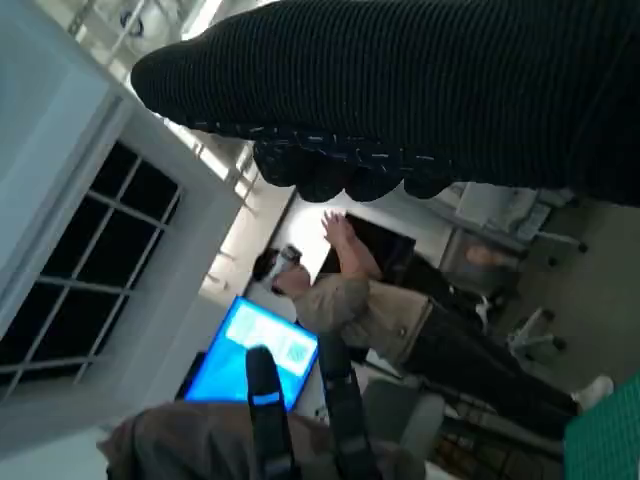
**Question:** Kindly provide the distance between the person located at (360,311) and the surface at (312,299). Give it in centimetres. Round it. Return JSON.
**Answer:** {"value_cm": 16}

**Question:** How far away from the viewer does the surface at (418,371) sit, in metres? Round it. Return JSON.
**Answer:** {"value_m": 1.24}

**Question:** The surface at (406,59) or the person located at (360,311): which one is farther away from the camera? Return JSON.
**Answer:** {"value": "person located at (360,311)"}

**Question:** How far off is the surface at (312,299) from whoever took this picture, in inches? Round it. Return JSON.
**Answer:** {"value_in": 52}

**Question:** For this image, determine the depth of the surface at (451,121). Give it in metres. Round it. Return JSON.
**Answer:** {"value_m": 0.07}

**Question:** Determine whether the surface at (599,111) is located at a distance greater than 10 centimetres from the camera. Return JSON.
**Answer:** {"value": false}

